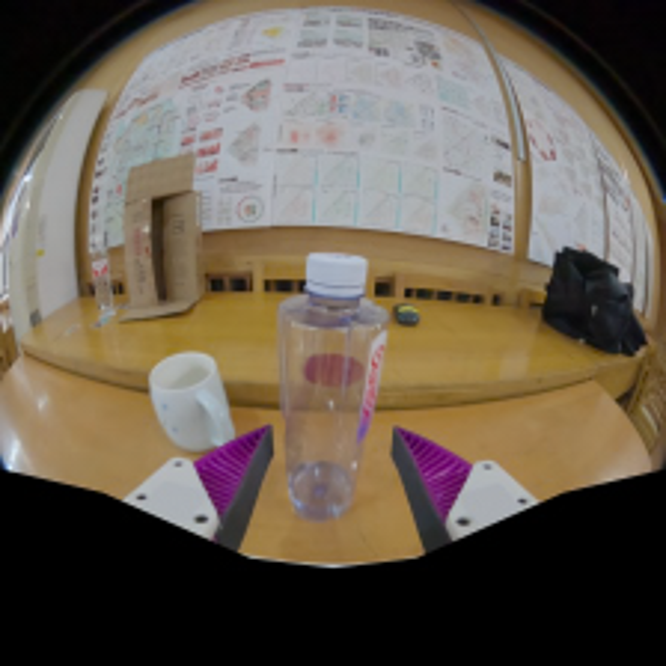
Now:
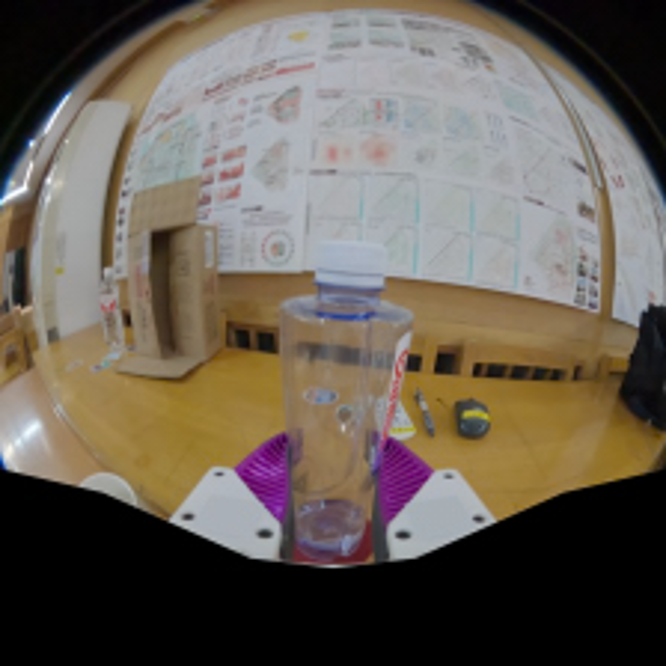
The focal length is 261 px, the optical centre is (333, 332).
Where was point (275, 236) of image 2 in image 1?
[247, 200]
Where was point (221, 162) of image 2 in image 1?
[199, 141]
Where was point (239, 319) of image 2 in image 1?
[215, 270]
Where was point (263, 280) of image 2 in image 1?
[236, 236]
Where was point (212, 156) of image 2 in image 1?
[190, 136]
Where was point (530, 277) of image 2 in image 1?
[446, 226]
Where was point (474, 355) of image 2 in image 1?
[404, 282]
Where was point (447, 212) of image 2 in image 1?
[380, 180]
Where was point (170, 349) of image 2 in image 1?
[162, 298]
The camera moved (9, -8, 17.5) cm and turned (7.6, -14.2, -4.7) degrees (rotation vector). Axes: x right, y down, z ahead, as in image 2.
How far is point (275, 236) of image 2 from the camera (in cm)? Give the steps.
Same point in image 1: (247, 200)
Lens distortion: too large to triangulate
Depth ≈ 57.0 cm
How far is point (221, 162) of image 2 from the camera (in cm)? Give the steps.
Same point in image 1: (199, 141)
Lens distortion: too large to triangulate
Depth ≈ 55.1 cm
